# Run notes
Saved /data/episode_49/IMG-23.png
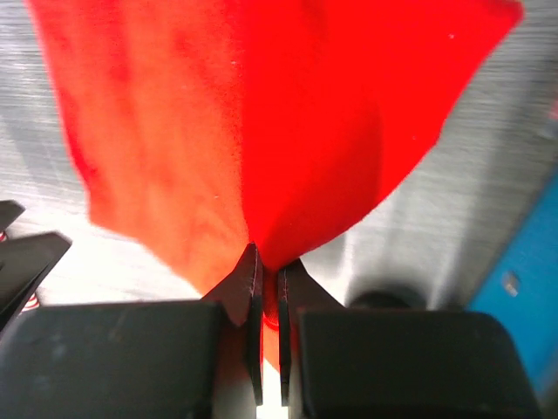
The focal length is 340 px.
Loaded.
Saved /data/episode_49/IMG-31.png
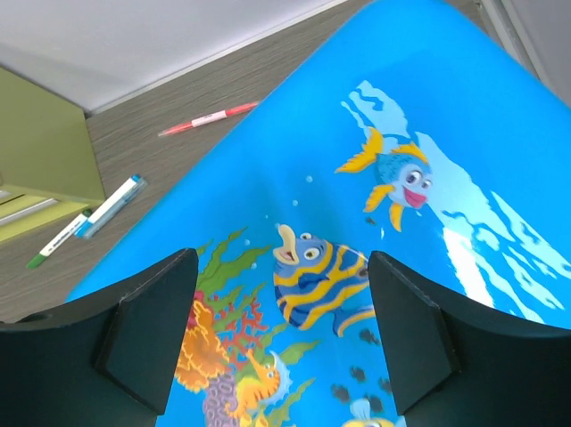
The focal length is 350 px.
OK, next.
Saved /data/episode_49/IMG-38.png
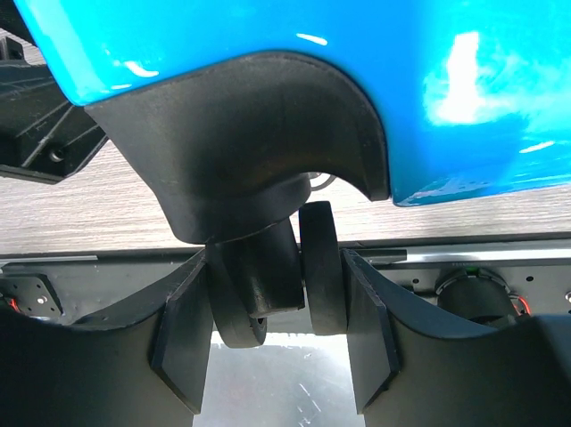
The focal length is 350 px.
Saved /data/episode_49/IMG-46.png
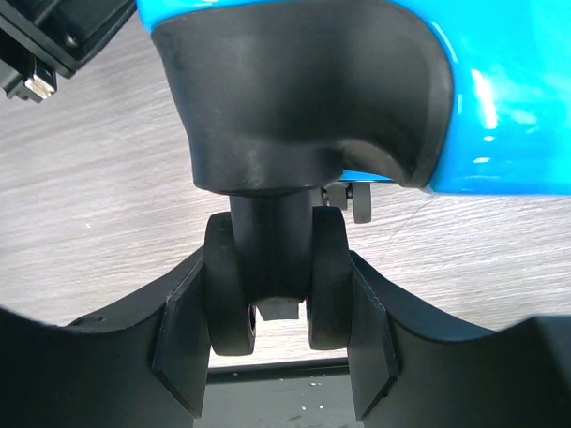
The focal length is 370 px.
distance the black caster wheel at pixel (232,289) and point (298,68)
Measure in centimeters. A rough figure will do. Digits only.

7

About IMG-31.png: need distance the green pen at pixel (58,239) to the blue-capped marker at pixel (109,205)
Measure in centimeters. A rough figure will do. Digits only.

10

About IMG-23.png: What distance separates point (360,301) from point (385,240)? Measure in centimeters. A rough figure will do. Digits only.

5

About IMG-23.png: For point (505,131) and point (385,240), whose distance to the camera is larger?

point (385,240)

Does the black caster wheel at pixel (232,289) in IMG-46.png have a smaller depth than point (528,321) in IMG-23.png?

Yes.

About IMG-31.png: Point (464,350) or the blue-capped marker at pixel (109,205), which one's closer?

point (464,350)

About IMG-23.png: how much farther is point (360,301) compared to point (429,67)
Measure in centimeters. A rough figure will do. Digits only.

8

